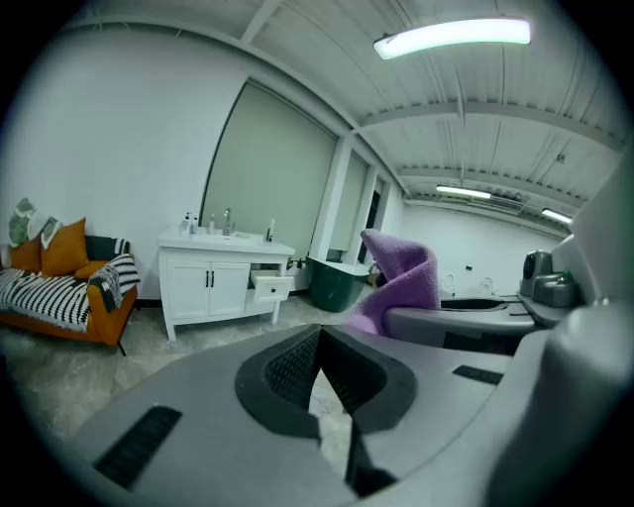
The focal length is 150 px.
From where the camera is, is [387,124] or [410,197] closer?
[387,124]

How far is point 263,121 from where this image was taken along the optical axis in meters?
1.319

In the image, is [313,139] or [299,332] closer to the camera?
[299,332]

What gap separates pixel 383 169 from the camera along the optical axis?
9.545ft

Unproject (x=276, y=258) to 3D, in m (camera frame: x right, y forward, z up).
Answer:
(-0.360, 1.242, -0.056)

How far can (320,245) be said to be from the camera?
2254mm

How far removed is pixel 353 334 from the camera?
0.296 feet

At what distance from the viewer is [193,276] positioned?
32.36 inches

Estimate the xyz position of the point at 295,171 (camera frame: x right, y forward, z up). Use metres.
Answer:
(-0.311, 1.819, 1.064)

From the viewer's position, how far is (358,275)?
1.802 m

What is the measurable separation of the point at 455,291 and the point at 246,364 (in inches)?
192.04

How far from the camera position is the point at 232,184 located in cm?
135.6

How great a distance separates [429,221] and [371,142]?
9.905 feet

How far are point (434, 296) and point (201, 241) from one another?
1079mm

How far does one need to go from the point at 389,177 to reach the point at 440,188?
1181mm

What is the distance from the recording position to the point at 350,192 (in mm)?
2646

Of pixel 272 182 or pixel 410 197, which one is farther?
pixel 410 197

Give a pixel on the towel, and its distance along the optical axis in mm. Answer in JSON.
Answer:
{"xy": [401, 278], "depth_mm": 108}
